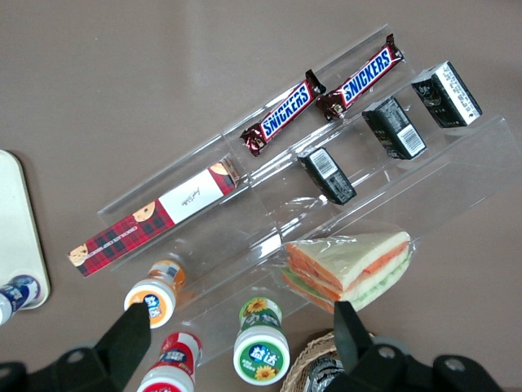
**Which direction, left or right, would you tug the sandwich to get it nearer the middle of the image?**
left

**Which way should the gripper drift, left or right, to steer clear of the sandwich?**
left

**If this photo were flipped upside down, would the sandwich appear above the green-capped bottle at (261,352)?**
no

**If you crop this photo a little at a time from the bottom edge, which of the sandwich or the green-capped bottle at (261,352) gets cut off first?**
the green-capped bottle

